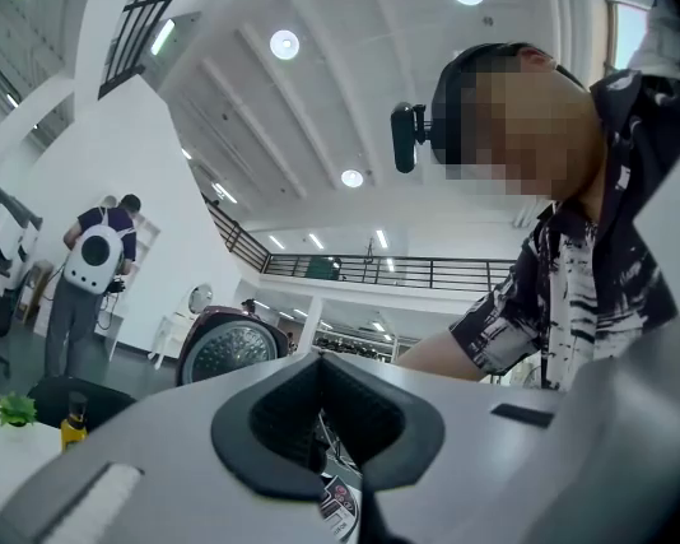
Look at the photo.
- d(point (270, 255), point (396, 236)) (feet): 15.6
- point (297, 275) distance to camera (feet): 19.9
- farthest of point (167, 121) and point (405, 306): point (405, 306)
